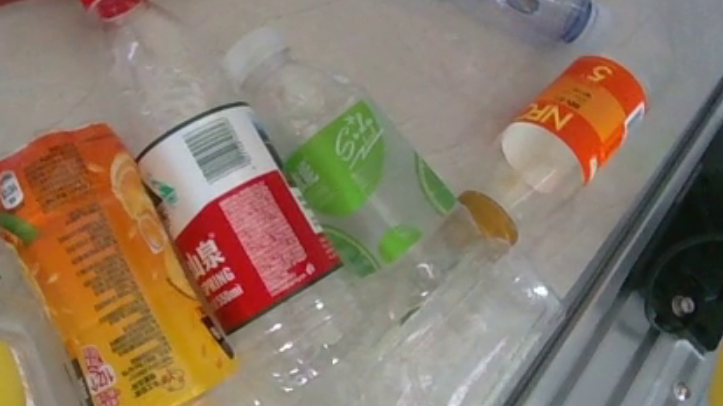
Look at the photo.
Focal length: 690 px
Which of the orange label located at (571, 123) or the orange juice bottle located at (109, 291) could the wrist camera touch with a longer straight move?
the orange label
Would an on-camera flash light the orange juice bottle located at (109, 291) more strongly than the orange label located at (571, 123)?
yes
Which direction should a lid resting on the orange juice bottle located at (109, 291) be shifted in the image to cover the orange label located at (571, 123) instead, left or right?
right
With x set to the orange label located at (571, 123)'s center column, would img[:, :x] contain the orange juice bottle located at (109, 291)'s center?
yes
